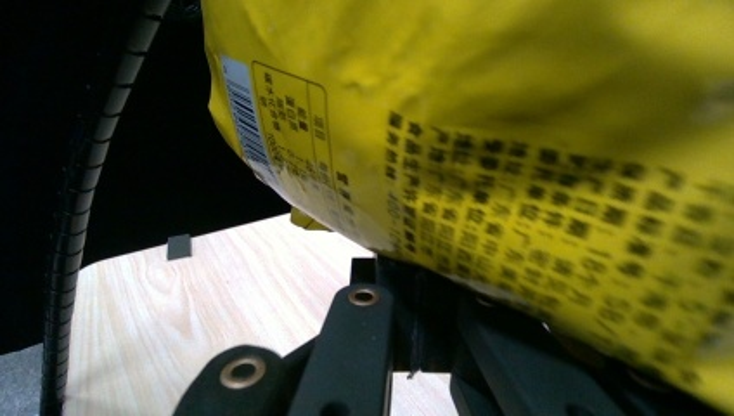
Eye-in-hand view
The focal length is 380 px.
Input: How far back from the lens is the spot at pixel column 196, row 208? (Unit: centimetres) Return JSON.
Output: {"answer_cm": 76.8}
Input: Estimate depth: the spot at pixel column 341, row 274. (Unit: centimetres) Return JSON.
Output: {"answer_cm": 33.3}
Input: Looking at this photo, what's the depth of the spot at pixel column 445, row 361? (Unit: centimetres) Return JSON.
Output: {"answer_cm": 8.1}
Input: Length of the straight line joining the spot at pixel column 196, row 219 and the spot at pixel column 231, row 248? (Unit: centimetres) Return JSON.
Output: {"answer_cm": 45.3}
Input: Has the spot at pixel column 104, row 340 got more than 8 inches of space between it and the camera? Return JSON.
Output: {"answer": true}
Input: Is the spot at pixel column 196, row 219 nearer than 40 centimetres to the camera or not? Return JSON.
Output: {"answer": false}
